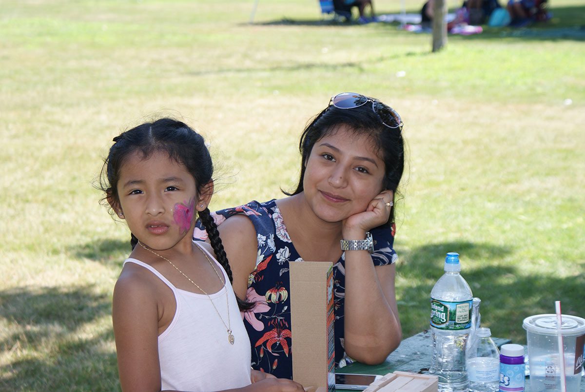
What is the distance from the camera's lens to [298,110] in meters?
12.4

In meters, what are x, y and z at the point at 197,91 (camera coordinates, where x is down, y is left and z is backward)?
(-1.99, 1.80, -14.38)

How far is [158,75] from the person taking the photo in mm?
16453

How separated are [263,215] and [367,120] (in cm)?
56

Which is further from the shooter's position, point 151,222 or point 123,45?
point 123,45

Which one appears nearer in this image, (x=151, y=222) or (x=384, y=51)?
(x=151, y=222)

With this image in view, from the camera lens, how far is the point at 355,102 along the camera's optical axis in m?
3.00

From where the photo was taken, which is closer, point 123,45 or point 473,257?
point 473,257

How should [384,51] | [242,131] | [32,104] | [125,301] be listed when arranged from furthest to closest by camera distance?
[384,51] → [32,104] → [242,131] → [125,301]

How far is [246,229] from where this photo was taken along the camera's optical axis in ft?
9.50

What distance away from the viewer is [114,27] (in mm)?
26641

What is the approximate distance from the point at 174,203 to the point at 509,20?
26.9 m

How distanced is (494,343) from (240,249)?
990 mm

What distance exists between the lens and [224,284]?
8.14ft

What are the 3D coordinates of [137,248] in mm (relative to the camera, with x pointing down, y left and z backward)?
(162, 478, -2328)

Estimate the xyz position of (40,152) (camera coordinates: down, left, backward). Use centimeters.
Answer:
(-55, 317, -951)

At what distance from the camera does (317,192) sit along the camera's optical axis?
2922 mm

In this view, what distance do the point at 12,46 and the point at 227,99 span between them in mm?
10540

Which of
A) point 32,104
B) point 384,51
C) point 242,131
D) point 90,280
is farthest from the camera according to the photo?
point 384,51

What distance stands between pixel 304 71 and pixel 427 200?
31.6 feet

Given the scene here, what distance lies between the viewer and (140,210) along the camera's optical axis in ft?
7.44

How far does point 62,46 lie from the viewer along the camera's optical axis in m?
21.6

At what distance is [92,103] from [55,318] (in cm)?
843
